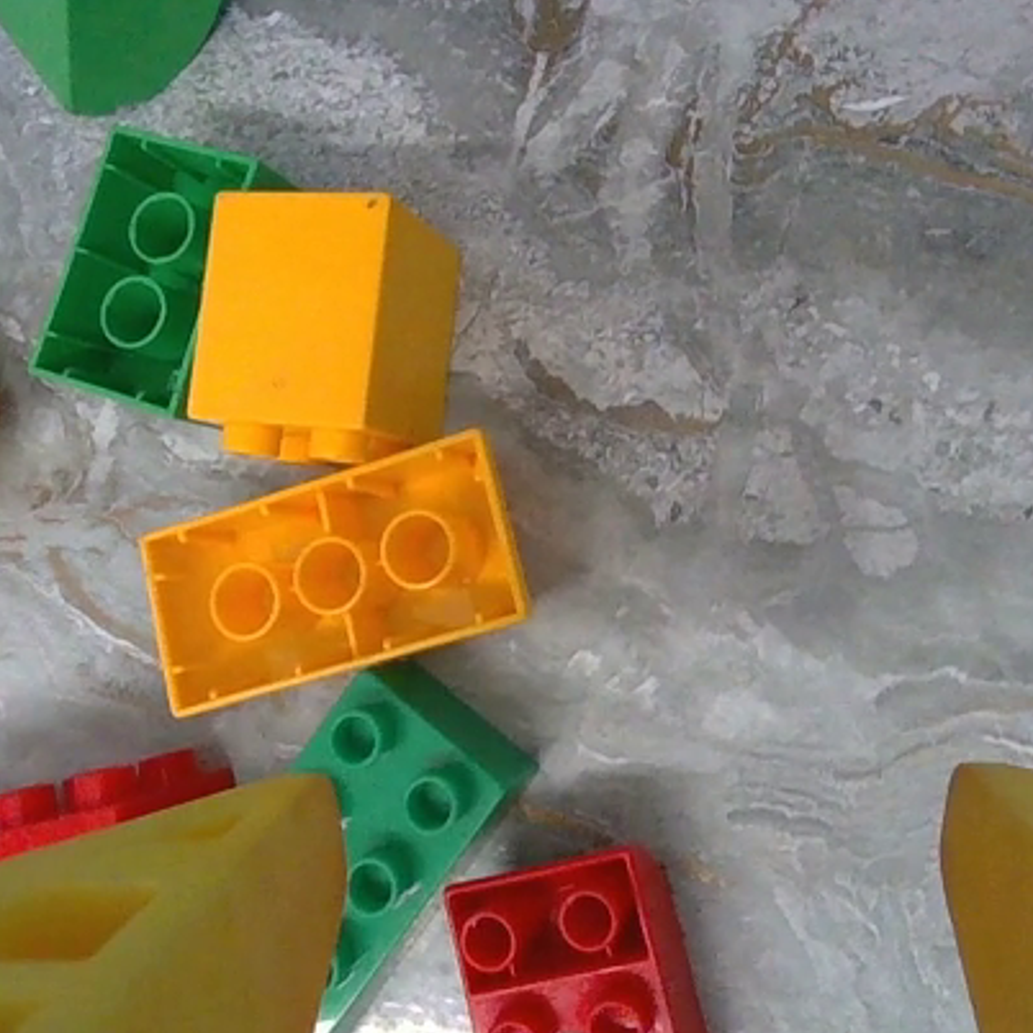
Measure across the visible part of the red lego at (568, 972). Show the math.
Actual size ≈ 3.5 cm
Opposite edges: (463, 996), (684, 946)
Size in pixels = √((684 - 463)² + (996 - 946)²) = 227 px
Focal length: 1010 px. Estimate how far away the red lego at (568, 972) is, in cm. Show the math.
Distance = focal length × actual size / size in pixels = 1010 × 3.5 / 227 = 15.6 cm
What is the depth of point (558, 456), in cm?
18.2
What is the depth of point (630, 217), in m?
0.184
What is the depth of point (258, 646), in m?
0.169
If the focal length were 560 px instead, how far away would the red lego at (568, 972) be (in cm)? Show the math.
Distance = focal length × actual size / size in pixels = 560 × 3.5 / 227 = 8.6 cm
